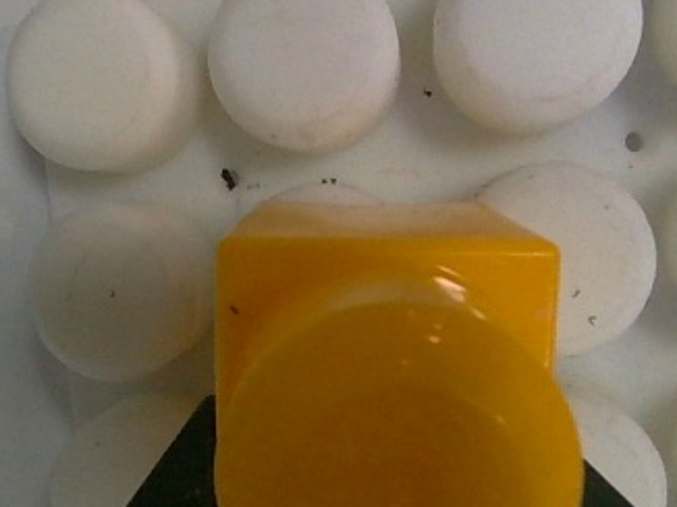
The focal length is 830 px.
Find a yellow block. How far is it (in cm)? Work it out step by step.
Position in the image: (399, 464)
Edges: (217, 485), (580, 485)
Span in pixels = 580 - 217 = 363 px
Real span ≈ 2.9 cm
Distance from the camera = focal length × real span / span in pixels = 830 × 2.9 / 363 = 6.6 cm
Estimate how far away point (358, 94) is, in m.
0.12
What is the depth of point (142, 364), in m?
0.12
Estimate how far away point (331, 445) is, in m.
0.06
